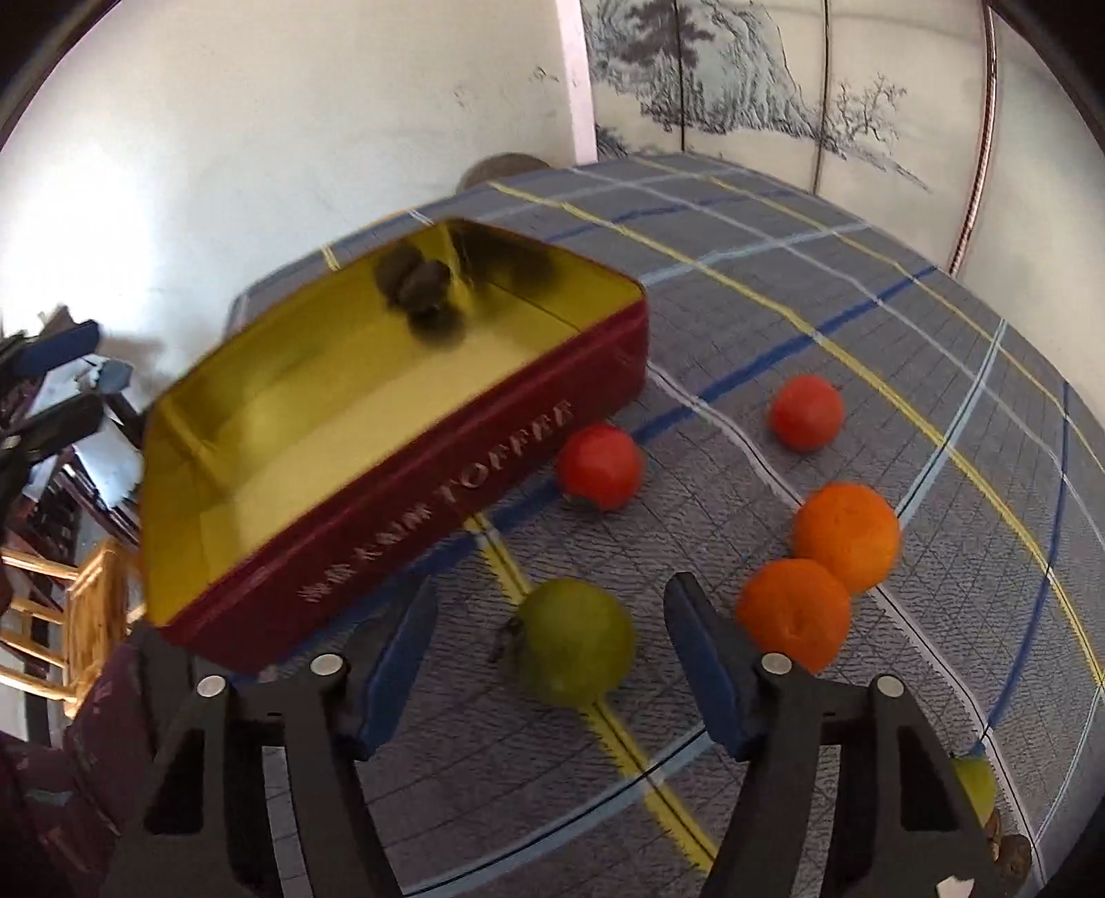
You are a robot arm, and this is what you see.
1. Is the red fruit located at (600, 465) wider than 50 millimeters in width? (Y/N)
N.
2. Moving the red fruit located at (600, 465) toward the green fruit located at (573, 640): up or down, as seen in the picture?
down
